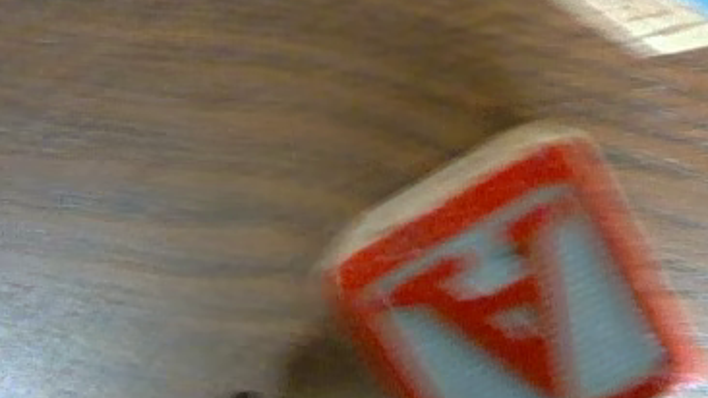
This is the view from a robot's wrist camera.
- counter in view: Yep
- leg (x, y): Can't see any leg
